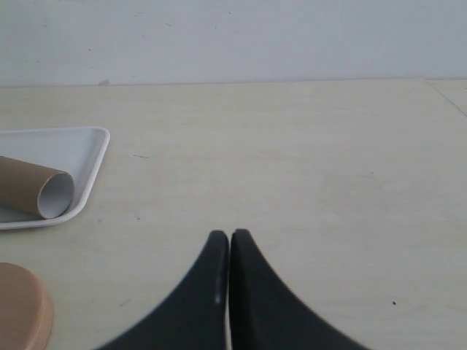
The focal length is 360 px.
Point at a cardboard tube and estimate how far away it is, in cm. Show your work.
Pixel: (33, 189)
Edges: (27, 212), (39, 165)
Apparent span = √((39 − 27)² + (212 − 165)²) = 49 px
Real span ≈ 4.8 cm
Distance = focal length × real span ÷ apparent span = 360 × 4.8 ÷ 49 = 35.3 cm
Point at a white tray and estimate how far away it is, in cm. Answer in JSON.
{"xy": [71, 149], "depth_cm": 48.8}
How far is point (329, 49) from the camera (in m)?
0.63
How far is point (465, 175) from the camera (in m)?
0.43
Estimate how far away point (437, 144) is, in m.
0.48
